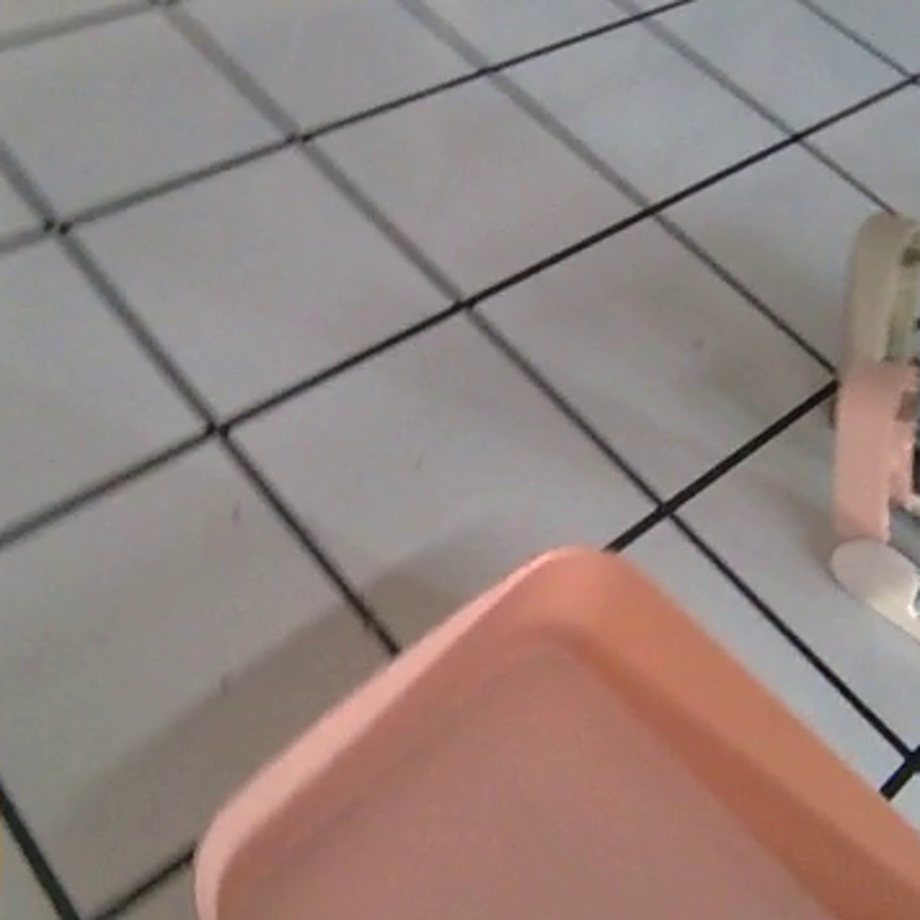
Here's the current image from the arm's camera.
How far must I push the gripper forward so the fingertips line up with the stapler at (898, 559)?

0.183 metres.

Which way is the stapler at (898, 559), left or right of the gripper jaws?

Right.

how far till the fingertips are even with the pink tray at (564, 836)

0.116 metres.

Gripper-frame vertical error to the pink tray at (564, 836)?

Down: 0.132 metres.

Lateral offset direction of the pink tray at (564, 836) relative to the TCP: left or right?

Right.

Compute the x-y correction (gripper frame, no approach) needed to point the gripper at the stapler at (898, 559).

Right: 0.128 metres and down: 0.093 metres.

